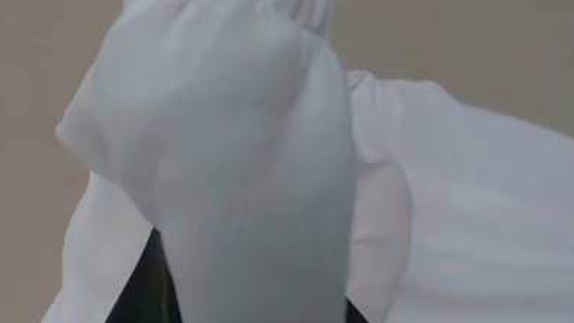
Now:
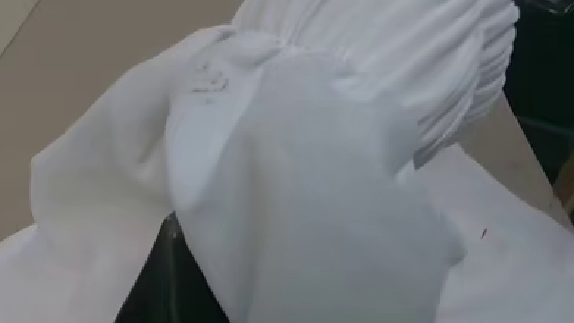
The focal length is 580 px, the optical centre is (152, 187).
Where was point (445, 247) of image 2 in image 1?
on the gripper
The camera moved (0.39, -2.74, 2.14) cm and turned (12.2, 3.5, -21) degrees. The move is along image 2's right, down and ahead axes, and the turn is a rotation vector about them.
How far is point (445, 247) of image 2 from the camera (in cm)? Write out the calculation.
Match in image 1: it moves with the camera, so can't triangulate
Depth by eye ≈ 7.5 cm
